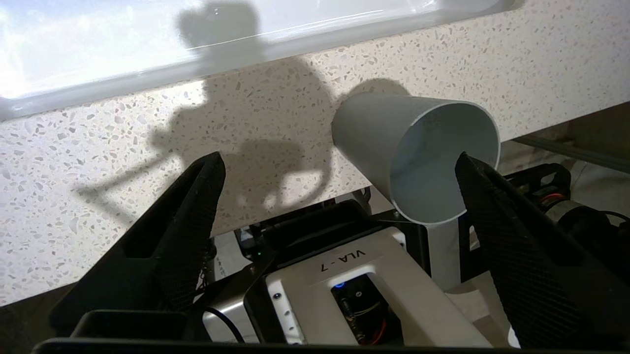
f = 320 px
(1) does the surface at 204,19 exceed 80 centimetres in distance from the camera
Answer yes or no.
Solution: No.
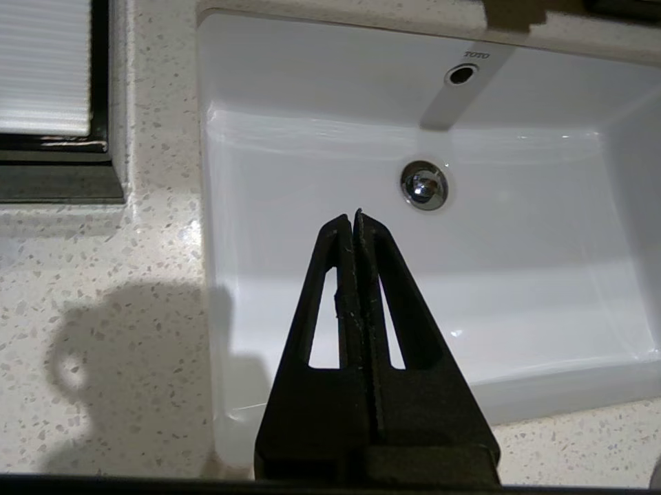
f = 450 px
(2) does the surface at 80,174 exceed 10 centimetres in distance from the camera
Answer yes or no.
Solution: Yes.
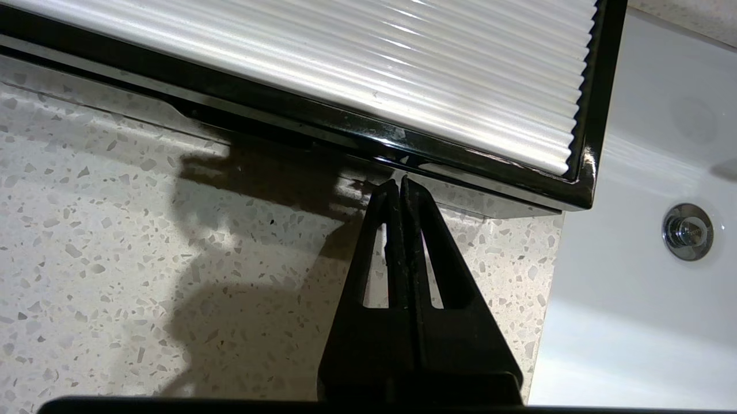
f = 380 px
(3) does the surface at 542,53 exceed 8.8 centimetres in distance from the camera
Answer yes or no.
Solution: Yes.
